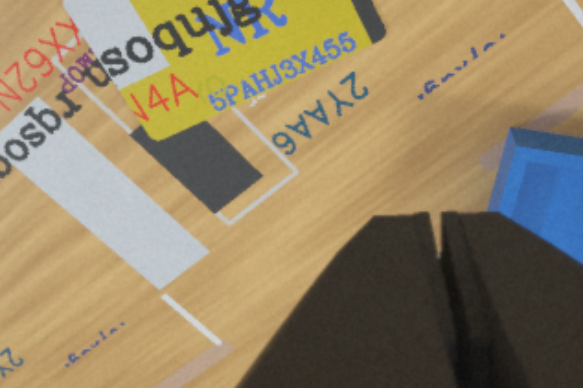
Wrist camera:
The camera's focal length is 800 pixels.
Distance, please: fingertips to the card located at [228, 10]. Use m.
0.162 meters
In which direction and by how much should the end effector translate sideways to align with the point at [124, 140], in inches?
Left 3.3 inches
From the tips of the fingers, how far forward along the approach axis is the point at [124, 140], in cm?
15.9 centimeters
